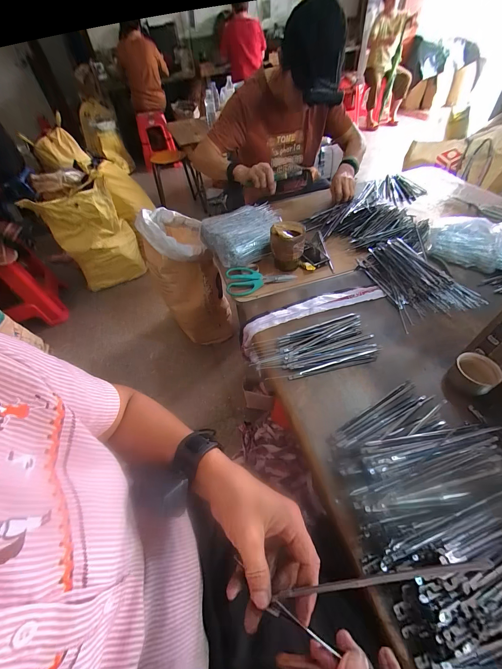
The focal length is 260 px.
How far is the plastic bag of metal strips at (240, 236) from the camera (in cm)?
77.3
